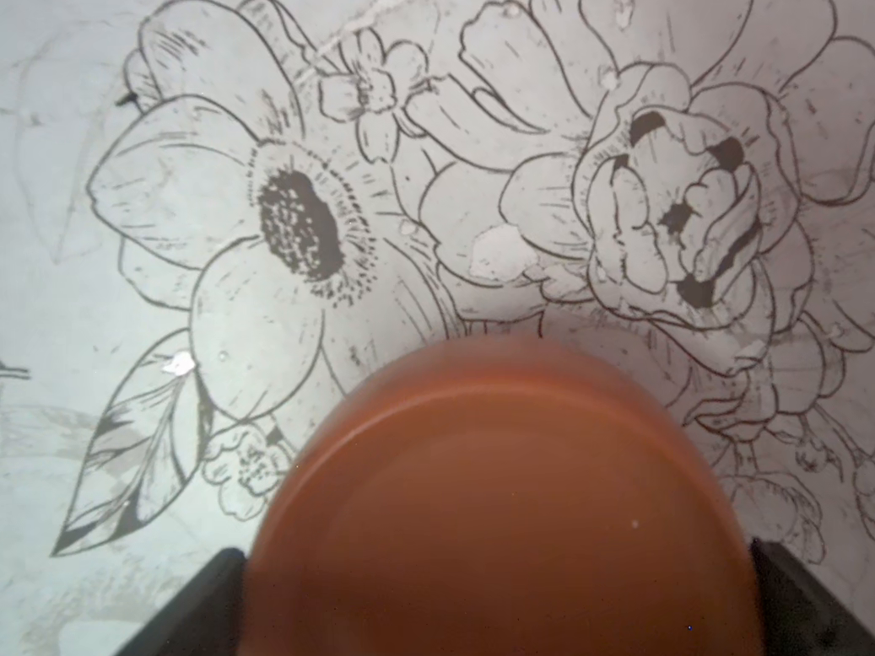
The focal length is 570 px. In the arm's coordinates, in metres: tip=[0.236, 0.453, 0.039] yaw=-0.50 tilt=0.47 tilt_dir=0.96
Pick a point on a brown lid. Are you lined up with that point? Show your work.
Brown lid: pixel (503, 603)
Going straight down, the gripper lands at: (500, 583)
Gap right in the image ≈ 0.000 m
Gap up in the image ≈ 0.004 m
Image right, in the arm's axes = (cos(yaw), sin(yaw)) = (cos(-0.50), sin(-0.50)) = (0.878, -0.479)
Image up, in the arm's axes = (-sin(yaw), cos(yaw)) = (0.479, 0.878)
Move = gap right × image right + gap up × image up = 0.000 × (0.878, -0.479) + 0.004 × (0.479, 0.878) = (0.002, 0.004) m
Goal = tip + move = (0.236, 0.453) + (0.002, 0.004) = (0.238, 0.457) m
Distance to move = √(0.002² + 0.004²) = 0.004 m
Lined up (within 0.02 m)? 0.004 < 0.02, so yes
